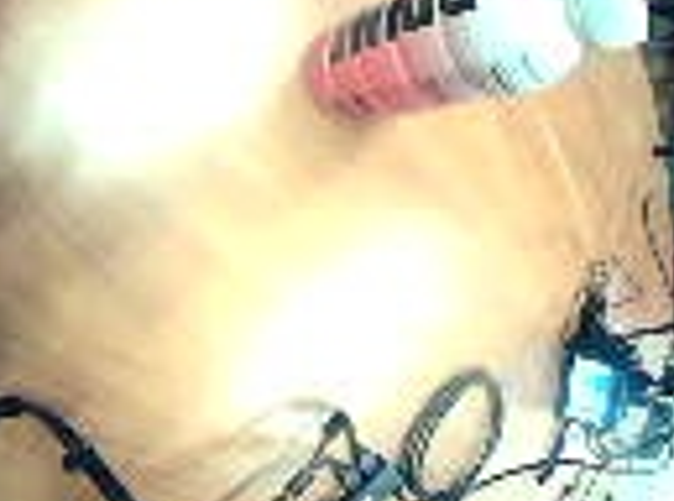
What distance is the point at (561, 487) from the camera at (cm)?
Roughly 74.4 cm from the viewpoint.
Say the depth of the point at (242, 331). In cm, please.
The camera is 24.5 cm from the point at (242, 331).
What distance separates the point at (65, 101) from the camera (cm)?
16.2 cm from the camera.
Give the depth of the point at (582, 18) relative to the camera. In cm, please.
It's 12.0 cm away.
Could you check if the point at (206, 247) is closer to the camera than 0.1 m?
No
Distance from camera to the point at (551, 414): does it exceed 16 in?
Yes
